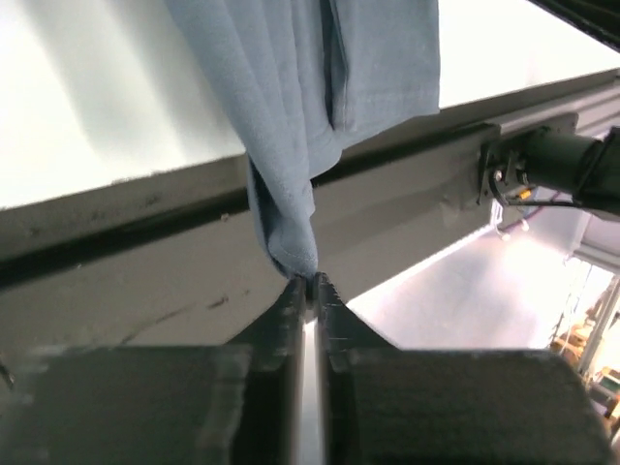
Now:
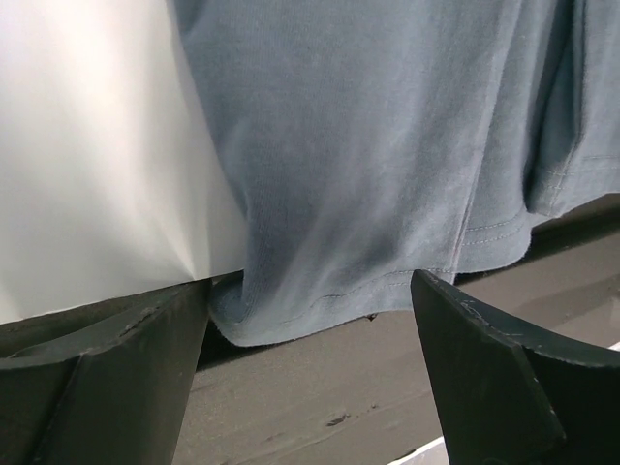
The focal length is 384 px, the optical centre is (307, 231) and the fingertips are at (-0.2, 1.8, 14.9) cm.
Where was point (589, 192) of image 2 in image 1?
[385, 116]
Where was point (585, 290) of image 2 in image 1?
[414, 197]
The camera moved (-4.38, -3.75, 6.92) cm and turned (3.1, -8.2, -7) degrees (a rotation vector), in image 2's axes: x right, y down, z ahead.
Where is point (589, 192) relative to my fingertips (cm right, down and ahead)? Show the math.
In image 1: (385, 116)
Lens distortion: small
Without the rotation = (385, 116) rotated by (-3.1, 8.2, 7) degrees = (455, 148)
Shift in x = 455 - 589 = -134 px
Pixels from centre = 455 - 307 = 148 px
Depth = (focal length * move right - pixels from centre * move ahead) / shift = (384 * (-4.38) - 148 * 6.92) / (-134) = (-1681.92 - 1024.16) / (-134) = -2706.08 / (-134) = 20.2 cm
Right of the camera ≈ 15.1 cm
Down from the camera ≈ -2.0 cm
From the fingertips = (right, down, depth) - fingertips = (15.1, -2.0, 20.2) - (-0.2, 1.8, 14.9) = (15.3, -3.8, 5.3) cm
Between the fingers? no
